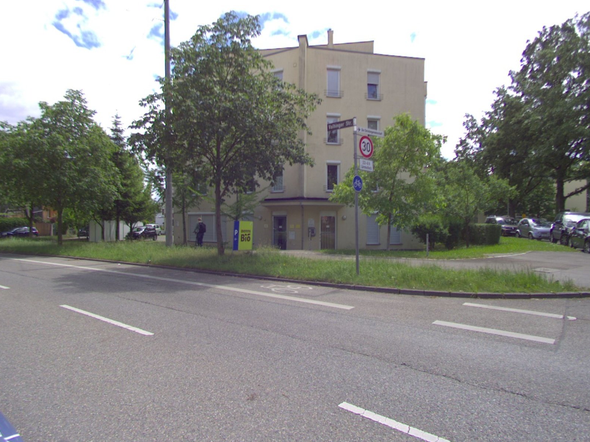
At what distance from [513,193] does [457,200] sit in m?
3.30

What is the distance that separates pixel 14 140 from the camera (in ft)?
57.6

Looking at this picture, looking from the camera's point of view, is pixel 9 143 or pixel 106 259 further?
pixel 9 143

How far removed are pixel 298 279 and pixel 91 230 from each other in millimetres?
29245

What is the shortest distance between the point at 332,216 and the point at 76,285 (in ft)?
52.9

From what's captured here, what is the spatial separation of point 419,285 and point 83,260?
47.8 feet

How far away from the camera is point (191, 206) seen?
2355cm

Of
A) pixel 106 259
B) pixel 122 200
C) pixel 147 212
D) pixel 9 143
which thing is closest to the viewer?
pixel 106 259

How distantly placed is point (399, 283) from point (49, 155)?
18887 millimetres

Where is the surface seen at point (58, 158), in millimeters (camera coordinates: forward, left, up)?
(19067, 12586, 3226)

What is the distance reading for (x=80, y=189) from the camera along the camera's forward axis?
61.4 ft

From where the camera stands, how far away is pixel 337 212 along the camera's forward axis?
76.2 ft

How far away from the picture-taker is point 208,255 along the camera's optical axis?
1411cm

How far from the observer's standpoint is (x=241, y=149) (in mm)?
13704

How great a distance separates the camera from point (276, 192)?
77.2 ft

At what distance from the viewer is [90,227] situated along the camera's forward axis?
32.5 m

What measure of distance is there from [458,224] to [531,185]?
40.5 m

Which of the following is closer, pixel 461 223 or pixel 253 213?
pixel 253 213

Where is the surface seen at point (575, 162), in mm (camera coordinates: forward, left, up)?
(39700, -28788, 5920)

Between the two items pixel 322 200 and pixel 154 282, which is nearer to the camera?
pixel 154 282

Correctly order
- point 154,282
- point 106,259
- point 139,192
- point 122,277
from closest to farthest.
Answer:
1. point 154,282
2. point 122,277
3. point 106,259
4. point 139,192

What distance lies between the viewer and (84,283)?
31.7ft

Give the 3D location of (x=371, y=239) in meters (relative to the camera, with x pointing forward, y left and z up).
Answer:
(23.89, -4.82, -1.12)
